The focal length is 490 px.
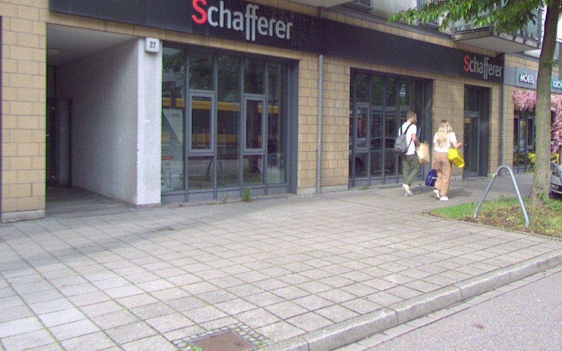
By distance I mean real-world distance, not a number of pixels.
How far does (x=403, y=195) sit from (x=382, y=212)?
2366 millimetres

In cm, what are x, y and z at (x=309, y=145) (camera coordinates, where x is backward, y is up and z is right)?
(-1128, 66, 67)

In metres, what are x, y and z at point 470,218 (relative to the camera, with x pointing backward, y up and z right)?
(-8.52, -0.72, 3.29)

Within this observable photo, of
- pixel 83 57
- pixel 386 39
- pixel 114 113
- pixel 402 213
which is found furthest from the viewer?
pixel 386 39

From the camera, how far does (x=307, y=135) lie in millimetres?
11200

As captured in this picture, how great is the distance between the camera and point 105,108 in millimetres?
10010

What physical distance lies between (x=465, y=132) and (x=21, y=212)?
43.8 feet

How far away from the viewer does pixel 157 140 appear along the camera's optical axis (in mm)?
10615

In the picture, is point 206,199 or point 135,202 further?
point 206,199

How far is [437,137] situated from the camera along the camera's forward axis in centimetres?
1087

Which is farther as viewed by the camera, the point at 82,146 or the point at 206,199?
the point at 82,146

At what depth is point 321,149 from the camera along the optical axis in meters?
11.3

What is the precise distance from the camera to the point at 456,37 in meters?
14.6

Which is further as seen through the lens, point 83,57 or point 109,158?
point 83,57

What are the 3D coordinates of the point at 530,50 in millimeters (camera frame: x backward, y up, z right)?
(-18155, 4549, 9464)

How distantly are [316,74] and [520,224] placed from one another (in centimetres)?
540

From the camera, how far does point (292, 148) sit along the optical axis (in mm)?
11346

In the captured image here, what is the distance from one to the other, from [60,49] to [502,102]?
1392 cm

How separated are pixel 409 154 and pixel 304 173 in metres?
2.49

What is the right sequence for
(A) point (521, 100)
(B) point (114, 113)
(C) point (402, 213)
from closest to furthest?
(C) point (402, 213) → (B) point (114, 113) → (A) point (521, 100)

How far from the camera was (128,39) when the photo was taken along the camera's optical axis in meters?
8.93

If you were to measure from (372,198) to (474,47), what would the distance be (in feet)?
25.6

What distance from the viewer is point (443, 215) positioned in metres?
8.95
